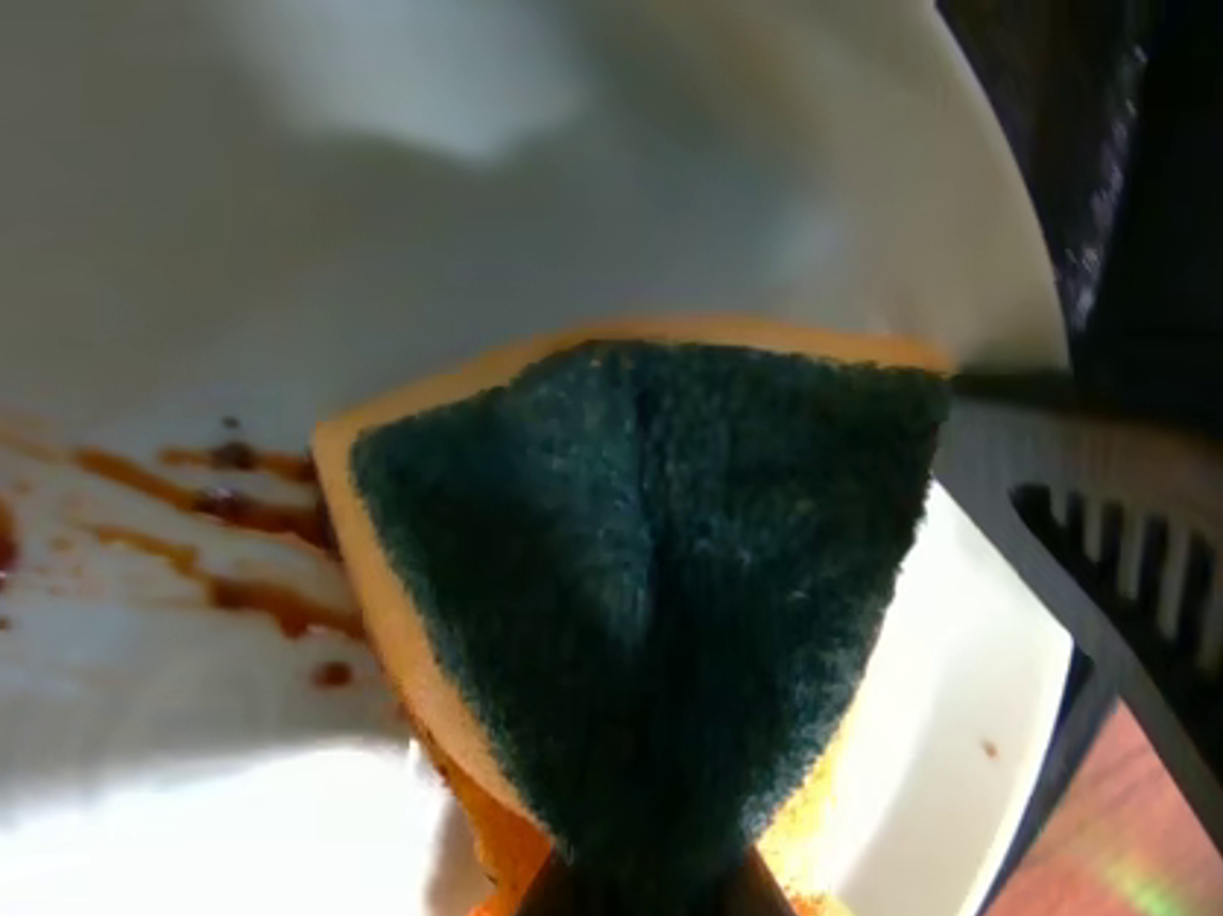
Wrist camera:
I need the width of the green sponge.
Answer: roughly 1.6 inches
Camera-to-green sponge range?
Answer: roughly 2.9 inches
